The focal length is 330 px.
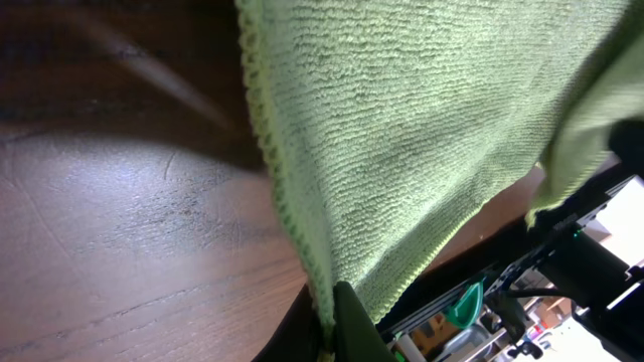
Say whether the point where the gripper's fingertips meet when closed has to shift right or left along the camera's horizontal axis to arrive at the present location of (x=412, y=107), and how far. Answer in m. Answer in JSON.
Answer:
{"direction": "right", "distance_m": 0.031}

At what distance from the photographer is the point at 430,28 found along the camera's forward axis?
0.095 m

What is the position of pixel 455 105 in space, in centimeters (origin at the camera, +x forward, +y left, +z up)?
(12.4, -5.0, 2.9)

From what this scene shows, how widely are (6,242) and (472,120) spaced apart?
0.155 m

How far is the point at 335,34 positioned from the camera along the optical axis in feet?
0.258

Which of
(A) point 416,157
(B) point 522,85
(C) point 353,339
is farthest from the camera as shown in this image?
(B) point 522,85

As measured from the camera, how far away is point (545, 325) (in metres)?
2.946

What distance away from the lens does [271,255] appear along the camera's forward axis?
136 mm

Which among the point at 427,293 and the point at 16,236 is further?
the point at 427,293

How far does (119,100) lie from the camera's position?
0.066 m

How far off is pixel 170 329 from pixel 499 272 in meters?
0.283

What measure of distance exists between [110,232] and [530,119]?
19.9 cm

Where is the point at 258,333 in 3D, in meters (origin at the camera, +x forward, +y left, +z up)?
(0.183, 0.037, -0.086)

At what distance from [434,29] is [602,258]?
14.15 inches

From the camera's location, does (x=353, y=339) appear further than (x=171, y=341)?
No

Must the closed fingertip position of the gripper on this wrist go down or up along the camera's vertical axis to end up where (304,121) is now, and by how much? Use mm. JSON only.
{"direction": "up", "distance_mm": 49}

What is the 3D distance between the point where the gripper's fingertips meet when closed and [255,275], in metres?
0.053

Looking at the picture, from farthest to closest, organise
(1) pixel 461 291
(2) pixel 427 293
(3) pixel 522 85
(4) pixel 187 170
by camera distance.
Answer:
(1) pixel 461 291
(2) pixel 427 293
(3) pixel 522 85
(4) pixel 187 170

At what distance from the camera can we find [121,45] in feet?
0.198

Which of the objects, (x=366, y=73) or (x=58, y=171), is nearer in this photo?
(x=58, y=171)

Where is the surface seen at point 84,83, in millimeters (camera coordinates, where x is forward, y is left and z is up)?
(61, 45, 18)

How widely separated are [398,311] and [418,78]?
6.83 inches

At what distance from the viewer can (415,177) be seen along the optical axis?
0.134 meters

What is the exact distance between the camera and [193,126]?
0.079 m

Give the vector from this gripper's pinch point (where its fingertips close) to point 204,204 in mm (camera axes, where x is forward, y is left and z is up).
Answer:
(2, 35, 27)

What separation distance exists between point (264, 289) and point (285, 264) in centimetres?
1.7

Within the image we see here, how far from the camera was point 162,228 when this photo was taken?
95mm
